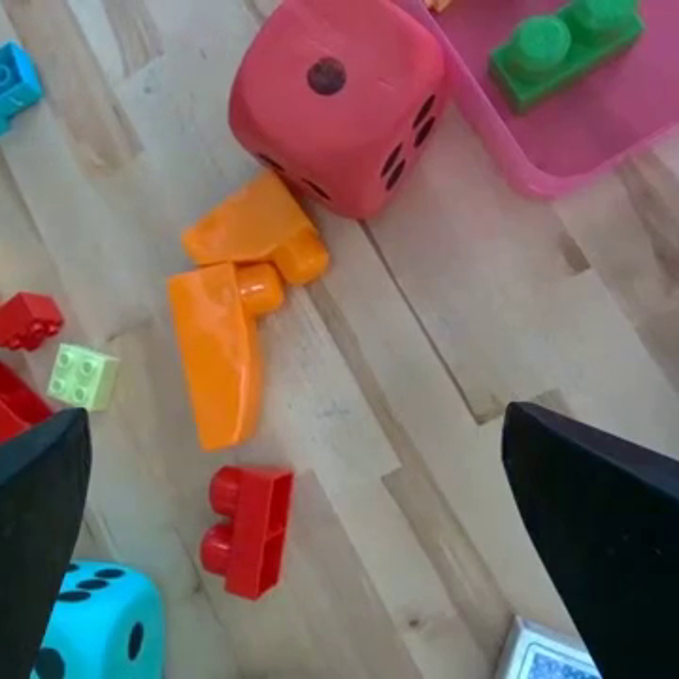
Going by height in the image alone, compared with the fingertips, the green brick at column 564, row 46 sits higher.
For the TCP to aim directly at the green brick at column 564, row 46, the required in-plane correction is 13.1 cm to the right and 8.3 cm up.
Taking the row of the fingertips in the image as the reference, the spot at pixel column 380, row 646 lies below it.
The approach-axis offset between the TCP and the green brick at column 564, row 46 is 21.2 cm.
